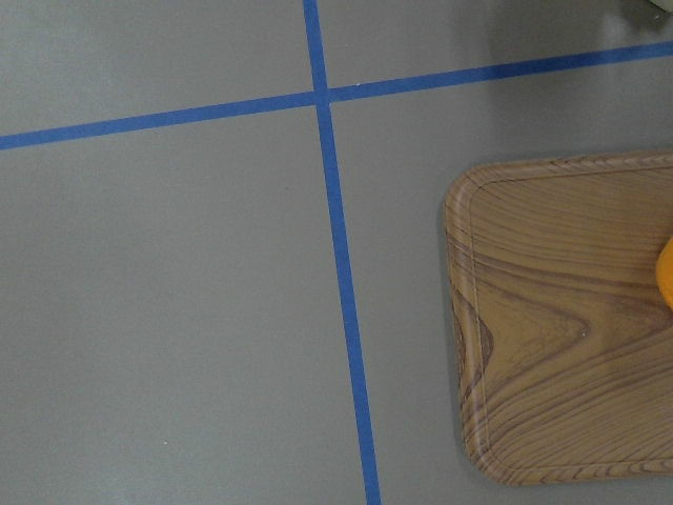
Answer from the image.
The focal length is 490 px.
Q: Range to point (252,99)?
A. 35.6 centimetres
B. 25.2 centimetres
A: A. 35.6 centimetres
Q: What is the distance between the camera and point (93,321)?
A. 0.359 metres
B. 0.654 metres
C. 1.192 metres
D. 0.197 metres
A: A. 0.359 metres
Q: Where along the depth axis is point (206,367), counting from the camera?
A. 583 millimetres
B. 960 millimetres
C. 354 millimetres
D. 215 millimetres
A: C. 354 millimetres
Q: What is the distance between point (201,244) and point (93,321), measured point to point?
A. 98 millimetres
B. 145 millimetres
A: A. 98 millimetres
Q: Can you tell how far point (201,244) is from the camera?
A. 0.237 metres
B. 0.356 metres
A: B. 0.356 metres
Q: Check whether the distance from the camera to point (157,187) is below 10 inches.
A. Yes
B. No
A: B. No
